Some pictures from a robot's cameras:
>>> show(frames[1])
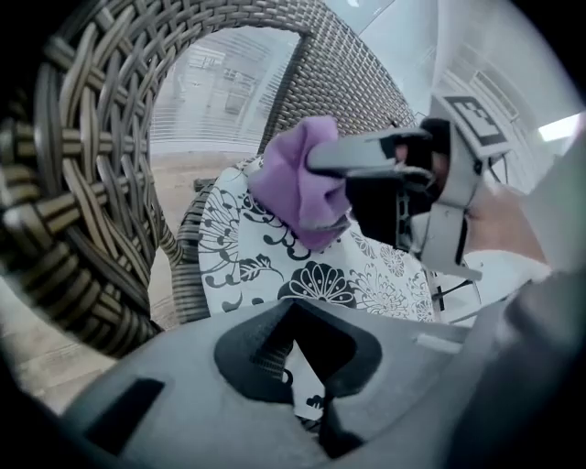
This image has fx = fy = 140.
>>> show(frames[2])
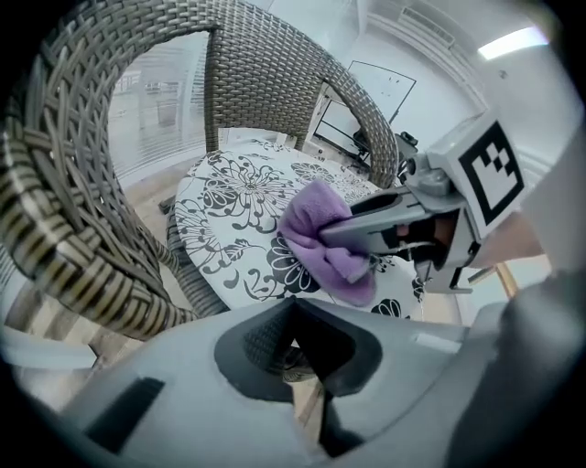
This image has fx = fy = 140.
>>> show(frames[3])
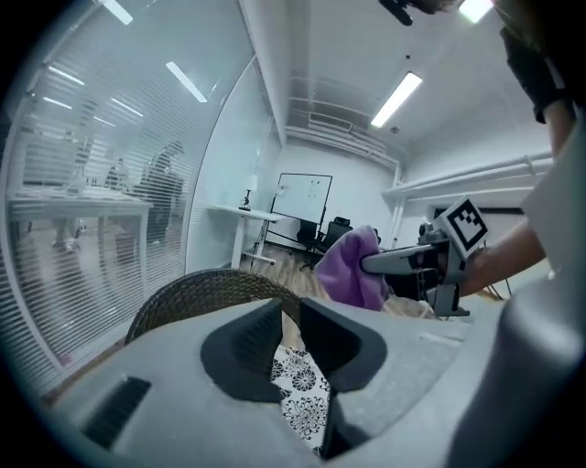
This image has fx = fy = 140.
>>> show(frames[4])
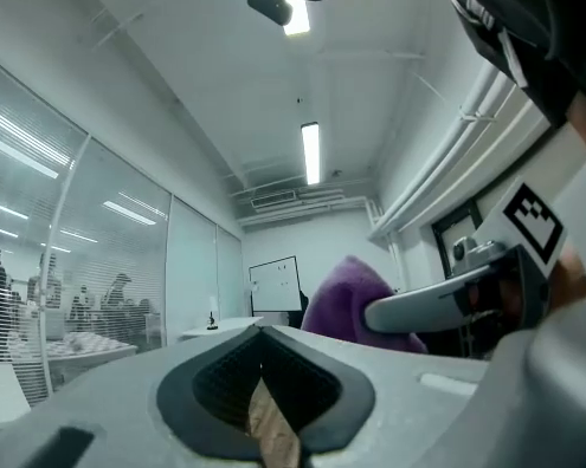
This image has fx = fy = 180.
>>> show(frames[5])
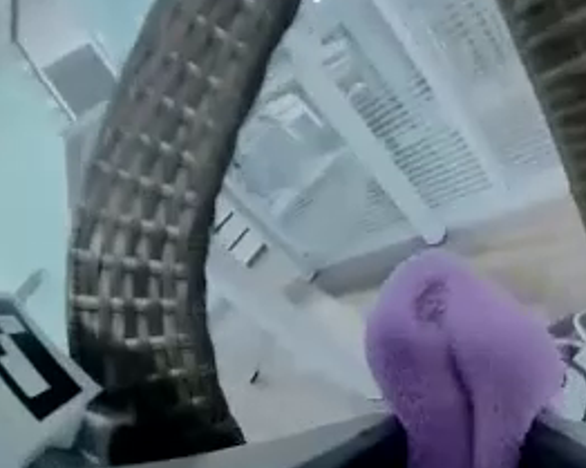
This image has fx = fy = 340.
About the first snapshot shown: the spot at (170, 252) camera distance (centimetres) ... 7.3
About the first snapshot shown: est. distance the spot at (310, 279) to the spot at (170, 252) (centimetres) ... 11.0
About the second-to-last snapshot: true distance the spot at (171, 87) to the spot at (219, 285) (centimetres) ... 284.2
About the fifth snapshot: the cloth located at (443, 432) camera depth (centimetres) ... 7.7
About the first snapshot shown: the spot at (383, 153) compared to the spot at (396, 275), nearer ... spot at (383, 153)
